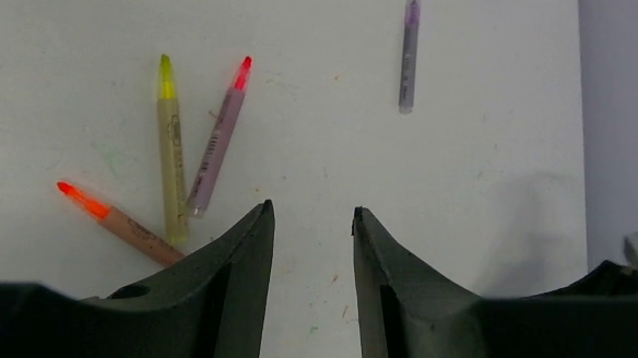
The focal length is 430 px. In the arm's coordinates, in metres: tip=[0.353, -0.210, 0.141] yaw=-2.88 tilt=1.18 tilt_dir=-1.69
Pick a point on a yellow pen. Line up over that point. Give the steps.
Yellow pen: at (173, 157)
Where the gripper would land: (173, 218)
Error right in the image ≈ -0.005 m
Error up in the image ≈ 0.033 m
Image right, in the arm's axes = (cos(yaw), sin(yaw)) = (cos(-2.88), sin(-2.88)) = (-0.966, -0.259)
Image up, in the arm's axes = (-sin(yaw), cos(yaw)) = (0.259, -0.966)
Move = error right · image right + error up · image up = -0.005 · (-0.966, -0.259) + 0.033 · (0.259, -0.966) = (0.013, -0.031) m
Target = tip + move = (0.353, -0.210) + (0.013, -0.031) = (0.366, -0.241) m
Distance to move = √(0.013² + (-0.031)²) = 0.034 m
Lined up to begin with (within 0.02 m)? 0.034 ≥ 0.02, so no
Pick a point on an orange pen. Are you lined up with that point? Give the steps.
Orange pen: at (116, 222)
Where the gripper would land: (173, 218)
Error right in the image ≈ -0.031 m
Error up in the image ≈ -0.003 m
Image right, in the arm's axes = (cos(yaw), sin(yaw)) = (cos(-2.88), sin(-2.88)) = (-0.966, -0.259)
Image up, in the arm's axes = (-sin(yaw), cos(yaw)) = (0.259, -0.966)
Move = error right · image right + error up · image up = -0.031 · (-0.966, -0.259) + (-0.003) · (0.259, -0.966) = (0.029, 0.011) m
Target = tip + move = (0.353, -0.210) + (0.029, 0.011) = (0.382, -0.199) m
Distance to move = √(0.029² + 0.011²) = 0.031 m
Lined up (within 0.02 m)? 0.031 ≥ 0.02, so no
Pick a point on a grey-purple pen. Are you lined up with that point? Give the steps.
Grey-purple pen: at (408, 47)
Where the gripper would land: (173, 218)
Error right in the image ≈ 0.196 m
Error up in the image ≈ 0.158 m
Image right, in the arm's axes = (cos(yaw), sin(yaw)) = (cos(-2.88), sin(-2.88)) = (-0.966, -0.259)
Image up, in the arm's axes = (-sin(yaw), cos(yaw)) = (0.259, -0.966)
Move = error right · image right + error up · image up = 0.196 · (-0.966, -0.259) + 0.158 · (0.259, -0.966) = (-0.148, -0.203) m
Target = tip + move = (0.353, -0.210) + (-0.148, -0.203) = (0.205, -0.413) m
Distance to move = √((-0.148)² + (-0.203)²) = 0.251 m
Lined up (within 0.02 m)? 0.251 ≥ 0.02, so no
